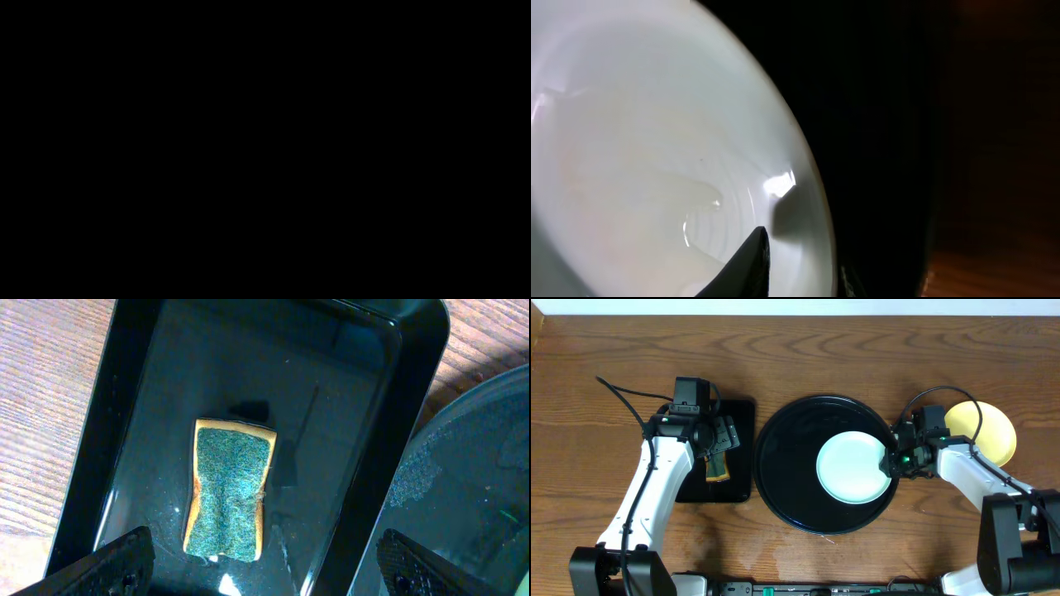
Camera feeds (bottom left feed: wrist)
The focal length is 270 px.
Not the pixel distance, the real one: how far is the spot at 218,367 from the spot at 203,464? Report lengths in centimetres.
Answer: about 7.1cm
Please tell me the depth of the spot at 304,575 as seen from the camera. Report lengths in centimetres.
Answer: about 21.7cm
What's the z-distance of the spot at 159,482 from the camera? Report lengths in centimetres.
Answer: about 19.8cm
Let me know the depth of the spot at 218,367. Report lengths in centimetres.
Answer: about 19.1cm
From the camera, how far is the sponge near 228,490? Report lengths in centimetres.
Answer: about 17.5cm
Estimate the camera's range to the spot at 249,559. Report lengths in centimetres.
Answer: about 18.7cm
Tell me the distance between the camera and the spot at 403,402. Report lengths in centimetres.
Answer: about 18.4cm
At what distance from the camera does the spot at 203,464 appear? Report lengths in centimetres.
Answer: about 17.1cm
